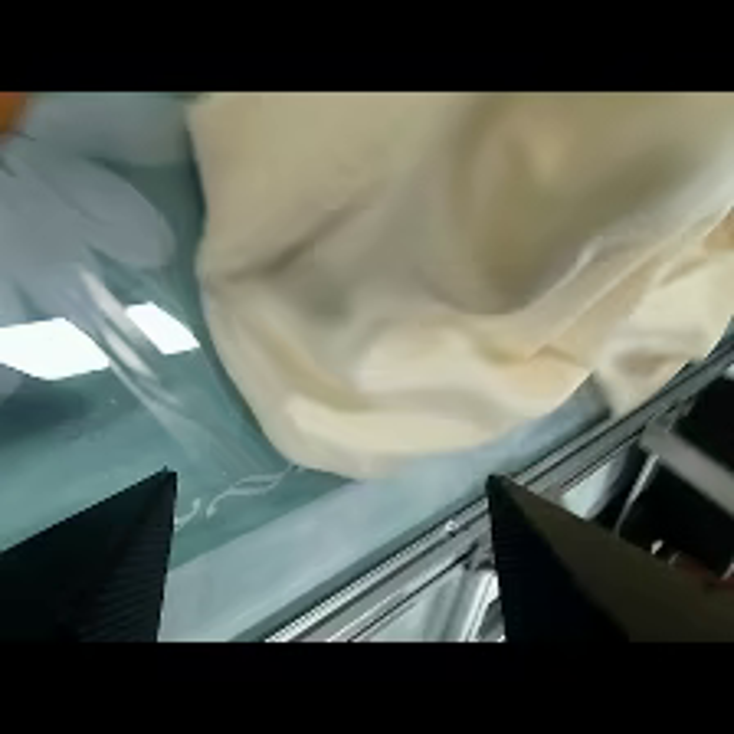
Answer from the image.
[INFO] dist the surface at [70, 489] to the surface at [113, 345]: 3.7 cm
[INFO] depth order the surface at [83, 181] vs the surface at [470, 555] - farther: the surface at [470, 555]
[INFO] Euclidean the surface at [312, 398]–the surface at [83, 181]: 10.1 cm
[INFO] depth of the surface at [312, 398]: 23.1 cm
[INFO] the surface at [113, 345] depth from viewpoint: 17.2 cm
[INFO] the surface at [47, 142] z distance from camera: 14.0 cm
